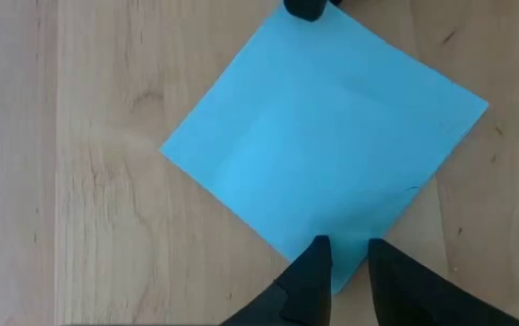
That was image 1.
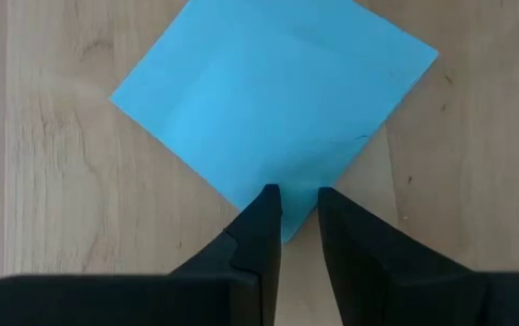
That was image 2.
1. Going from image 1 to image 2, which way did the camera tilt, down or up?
down
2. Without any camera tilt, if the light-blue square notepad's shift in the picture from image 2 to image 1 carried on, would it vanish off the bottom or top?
bottom
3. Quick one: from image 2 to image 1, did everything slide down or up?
down
